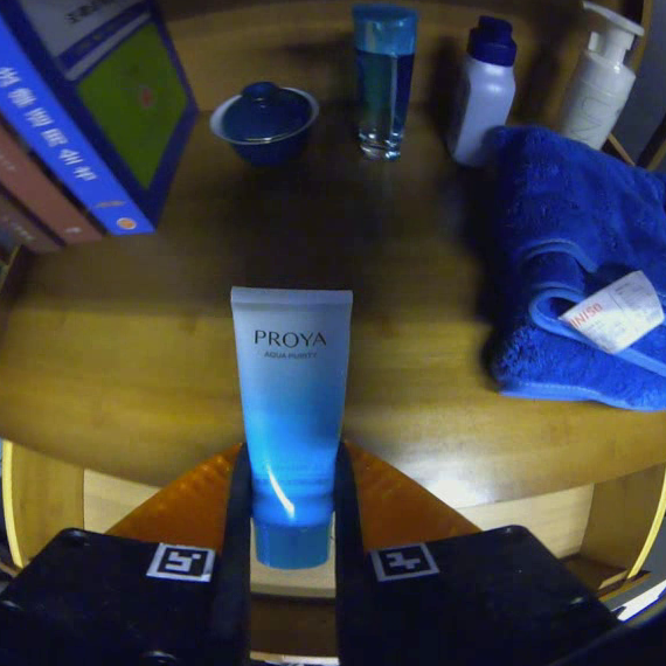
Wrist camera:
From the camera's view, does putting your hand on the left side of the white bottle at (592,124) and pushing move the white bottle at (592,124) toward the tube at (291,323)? no
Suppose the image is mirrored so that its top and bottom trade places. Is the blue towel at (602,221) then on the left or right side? right
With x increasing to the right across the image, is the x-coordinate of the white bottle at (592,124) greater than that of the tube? yes
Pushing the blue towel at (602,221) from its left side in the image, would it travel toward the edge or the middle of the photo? the edge
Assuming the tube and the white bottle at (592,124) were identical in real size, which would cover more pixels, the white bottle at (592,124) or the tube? the tube
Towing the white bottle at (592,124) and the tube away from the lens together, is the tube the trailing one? yes
